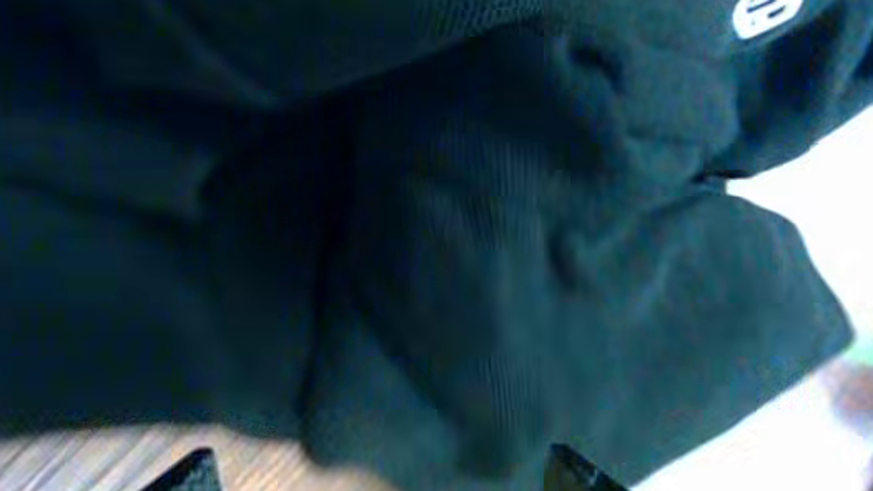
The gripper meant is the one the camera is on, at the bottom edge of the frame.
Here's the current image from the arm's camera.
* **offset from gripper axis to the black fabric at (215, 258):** Left 3.6 cm, up 2.6 cm
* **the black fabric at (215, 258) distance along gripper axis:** 3.6 cm
